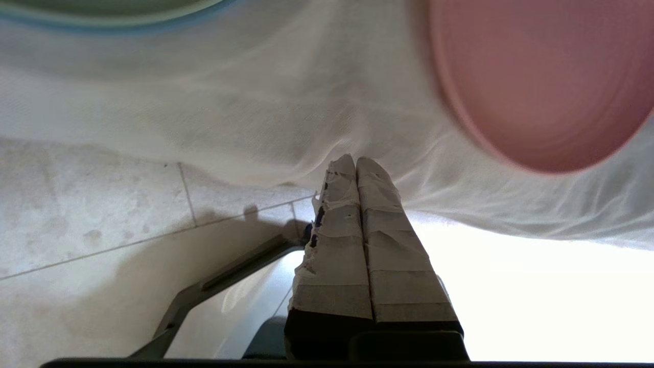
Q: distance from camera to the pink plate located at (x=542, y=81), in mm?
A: That's 218mm.
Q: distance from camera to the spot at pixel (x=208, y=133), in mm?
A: That's 164mm.
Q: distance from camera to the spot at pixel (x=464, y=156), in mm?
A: That's 209mm.
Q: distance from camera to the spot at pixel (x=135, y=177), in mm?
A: That's 568mm.
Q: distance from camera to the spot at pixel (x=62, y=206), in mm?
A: That's 535mm.
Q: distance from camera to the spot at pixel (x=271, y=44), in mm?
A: That's 159mm.
